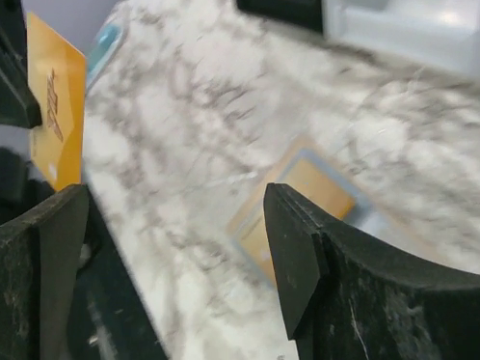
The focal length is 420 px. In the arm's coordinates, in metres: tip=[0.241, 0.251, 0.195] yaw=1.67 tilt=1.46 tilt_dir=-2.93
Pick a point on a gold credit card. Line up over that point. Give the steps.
Gold credit card: at (299, 170)
Going straight down, the gripper lands at: (388, 272)
Error right in the image: about -0.043 m
Error up in the image: about 0.081 m
Image right, in the arm's axes = (cos(yaw), sin(yaw)) = (cos(1.67), sin(1.67)) = (-0.099, 0.995)
Image up, in the arm's axes = (-sin(yaw), cos(yaw)) = (-0.995, -0.099)
Move = error right * image right + error up * image up = -0.043 * (-0.099, 0.995) + 0.081 * (-0.995, -0.099) = (-0.076, -0.051) m
New position = tip + move = (0.241, 0.251) + (-0.076, -0.051) = (0.165, 0.200) m
Distance to move = sqrt((-0.076)^2 + (-0.051)^2) = 0.092 m
Lined up already (within 0.02 m)? 0.092 >= 0.02, so no
